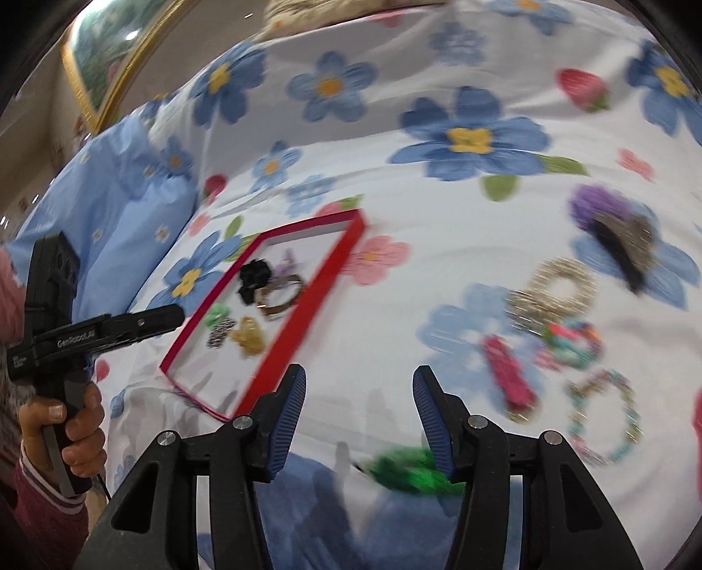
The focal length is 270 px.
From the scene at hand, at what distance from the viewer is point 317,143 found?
50.4 centimetres

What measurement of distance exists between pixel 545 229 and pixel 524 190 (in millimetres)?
76

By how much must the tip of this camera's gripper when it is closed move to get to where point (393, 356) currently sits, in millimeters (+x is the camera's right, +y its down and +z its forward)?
(28, 6, 76)

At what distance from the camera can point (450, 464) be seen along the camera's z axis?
66mm

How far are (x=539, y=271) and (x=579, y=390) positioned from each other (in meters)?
0.109

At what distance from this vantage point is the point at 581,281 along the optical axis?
0.547 feet

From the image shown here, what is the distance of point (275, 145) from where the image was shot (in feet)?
1.759

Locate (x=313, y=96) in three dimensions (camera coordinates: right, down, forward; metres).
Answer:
(-0.088, -0.417, 0.430)

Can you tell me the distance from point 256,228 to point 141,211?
0.476m

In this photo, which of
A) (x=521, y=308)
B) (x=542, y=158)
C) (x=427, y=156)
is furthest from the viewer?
(x=427, y=156)

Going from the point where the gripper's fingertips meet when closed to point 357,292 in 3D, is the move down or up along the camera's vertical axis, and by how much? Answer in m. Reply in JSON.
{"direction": "up", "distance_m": 0.045}

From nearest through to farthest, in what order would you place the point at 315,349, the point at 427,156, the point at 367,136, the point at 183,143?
the point at 315,349 < the point at 427,156 < the point at 367,136 < the point at 183,143

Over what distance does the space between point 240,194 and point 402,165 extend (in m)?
0.405

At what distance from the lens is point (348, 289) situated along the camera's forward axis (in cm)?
27.9

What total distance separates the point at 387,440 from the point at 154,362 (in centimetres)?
38.1

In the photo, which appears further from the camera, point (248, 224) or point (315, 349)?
point (248, 224)

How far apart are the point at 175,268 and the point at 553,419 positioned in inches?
28.45

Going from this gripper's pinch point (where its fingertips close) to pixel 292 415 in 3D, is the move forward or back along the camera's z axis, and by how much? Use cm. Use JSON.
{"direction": "back", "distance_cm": 3.4}

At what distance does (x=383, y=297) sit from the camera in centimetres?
25.1

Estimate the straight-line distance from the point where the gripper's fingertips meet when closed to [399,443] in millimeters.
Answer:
67

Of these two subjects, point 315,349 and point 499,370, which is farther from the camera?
point 315,349

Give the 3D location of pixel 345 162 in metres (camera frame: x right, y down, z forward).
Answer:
(-0.020, -0.262, 0.467)

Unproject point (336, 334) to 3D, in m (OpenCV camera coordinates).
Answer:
(-0.018, 0.031, 0.243)

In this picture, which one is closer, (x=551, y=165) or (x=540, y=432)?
(x=540, y=432)

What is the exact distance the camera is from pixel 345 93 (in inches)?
16.42

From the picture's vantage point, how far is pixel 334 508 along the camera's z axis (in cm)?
11.8

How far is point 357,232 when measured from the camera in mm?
327
